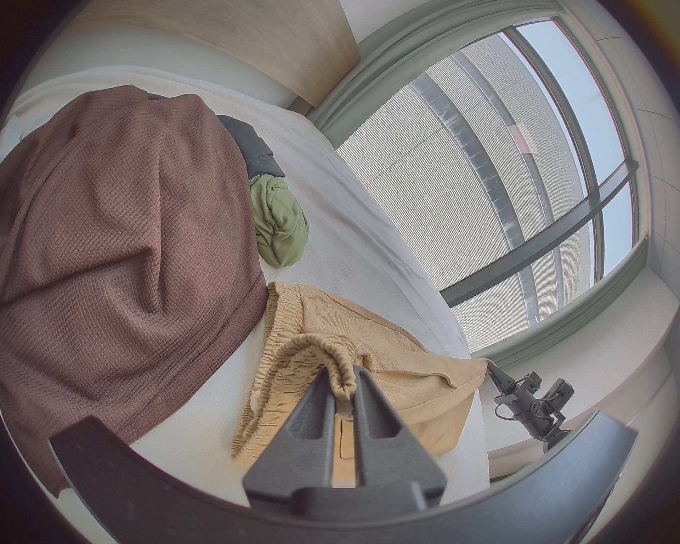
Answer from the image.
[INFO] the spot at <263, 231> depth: 20 cm
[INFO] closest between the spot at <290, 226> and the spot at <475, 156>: The spot at <290, 226>
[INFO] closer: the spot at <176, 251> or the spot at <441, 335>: The spot at <176, 251>
